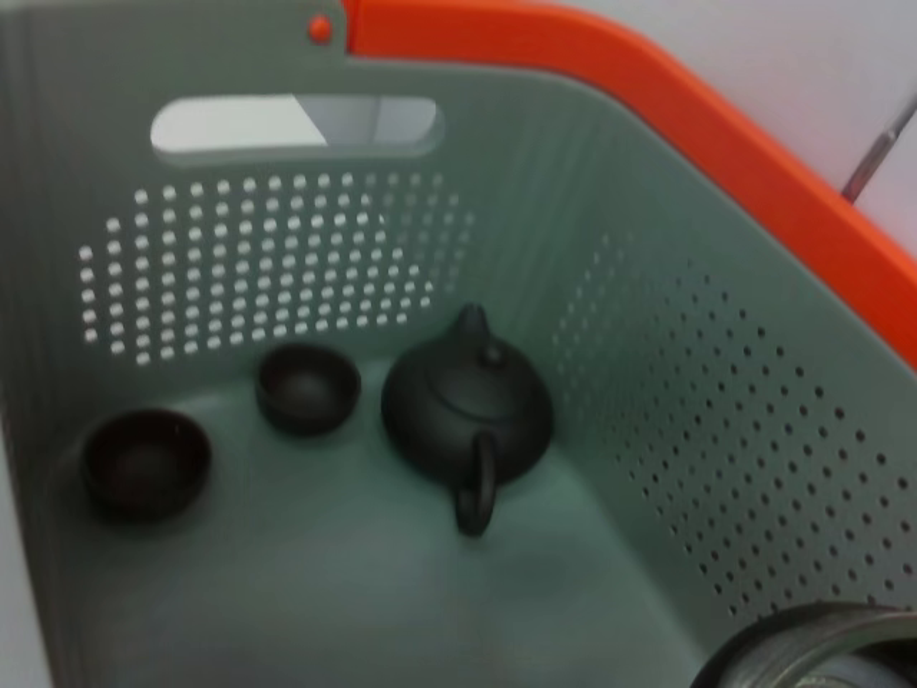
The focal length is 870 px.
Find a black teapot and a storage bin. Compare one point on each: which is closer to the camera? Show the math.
Black teapot: at (466, 402), depth ≈ 40.2 cm
Storage bin: at (711, 318), depth ≈ 35.7 cm
Depths: 35.7 < 40.2
Closer to the camera: storage bin
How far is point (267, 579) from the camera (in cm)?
36.3
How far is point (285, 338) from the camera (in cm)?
41.5
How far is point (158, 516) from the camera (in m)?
0.37
